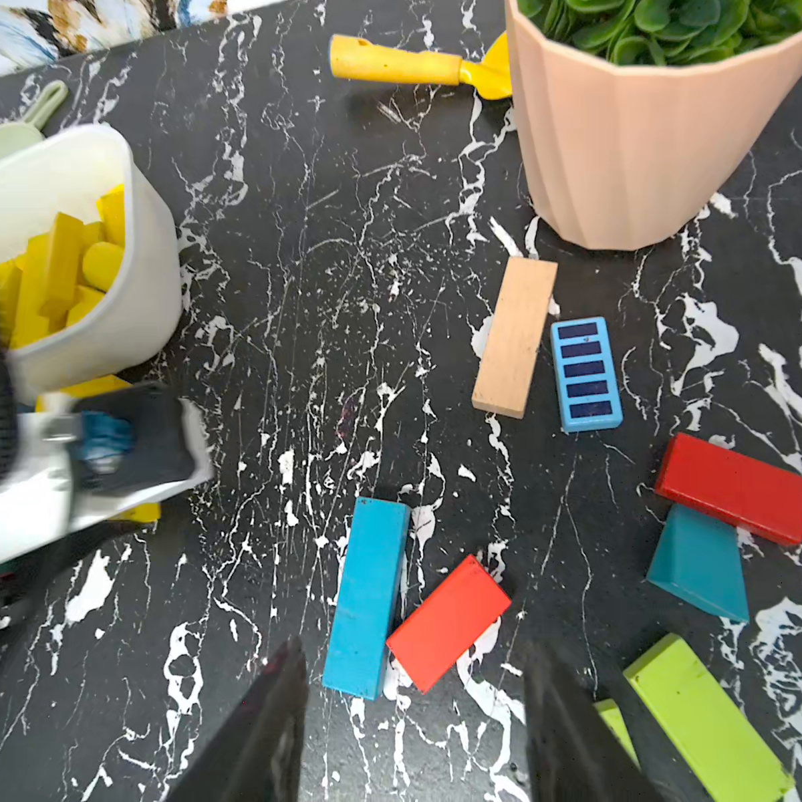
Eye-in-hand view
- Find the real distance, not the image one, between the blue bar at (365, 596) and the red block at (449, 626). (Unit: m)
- 0.045 m
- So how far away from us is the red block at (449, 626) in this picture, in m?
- 0.222 m
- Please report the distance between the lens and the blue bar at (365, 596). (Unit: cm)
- 23.4 cm
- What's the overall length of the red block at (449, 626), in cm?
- 6.0 cm
